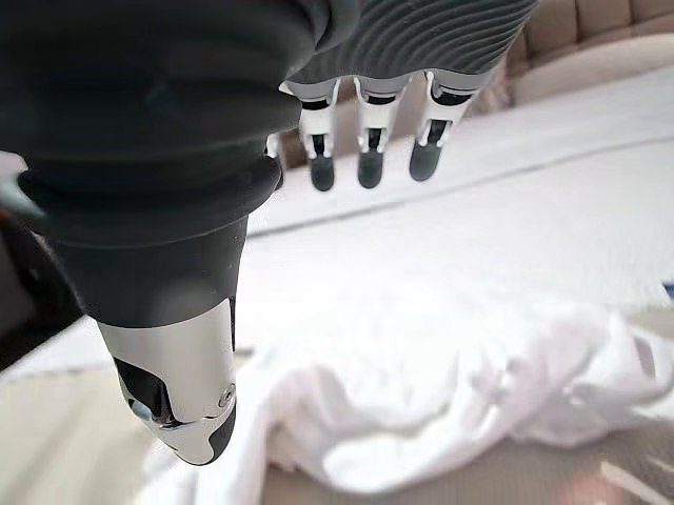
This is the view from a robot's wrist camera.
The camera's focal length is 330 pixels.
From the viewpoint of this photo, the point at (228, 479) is 194 millimeters away.
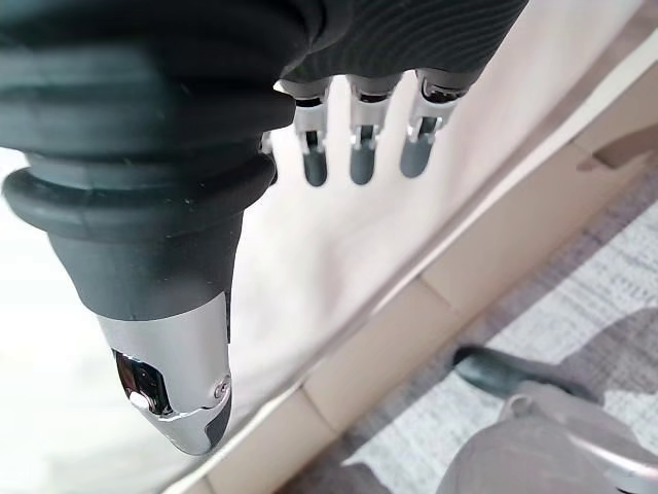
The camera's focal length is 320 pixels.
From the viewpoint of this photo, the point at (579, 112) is 334 millimeters away.
